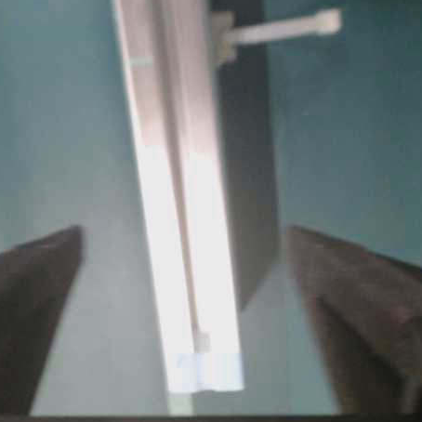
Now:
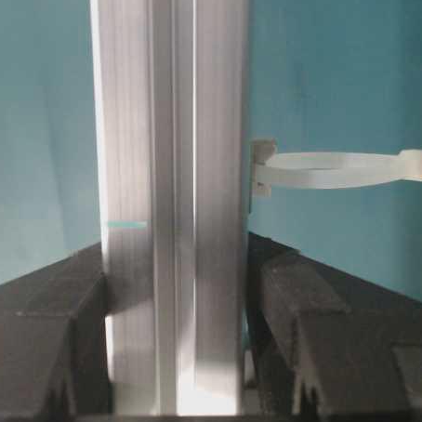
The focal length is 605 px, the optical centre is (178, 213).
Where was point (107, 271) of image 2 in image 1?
on the gripper
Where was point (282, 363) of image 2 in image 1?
on the gripper
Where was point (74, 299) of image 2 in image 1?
on the gripper
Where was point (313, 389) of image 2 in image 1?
on the gripper
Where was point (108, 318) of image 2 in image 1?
moved
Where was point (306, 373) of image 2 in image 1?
on the gripper
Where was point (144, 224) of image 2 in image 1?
moved
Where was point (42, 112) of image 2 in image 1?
out of view
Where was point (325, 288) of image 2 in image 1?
on the gripper
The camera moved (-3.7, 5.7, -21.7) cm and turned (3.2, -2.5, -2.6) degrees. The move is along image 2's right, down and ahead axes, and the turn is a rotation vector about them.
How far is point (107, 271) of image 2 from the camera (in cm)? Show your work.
Same point in image 1: it moves with the camera, so can't triangulate
Depth by eye ≈ 11.4 cm
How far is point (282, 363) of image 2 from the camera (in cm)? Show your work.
Same point in image 1: it moves with the camera, so can't triangulate
Depth by eye ≈ 11.8 cm
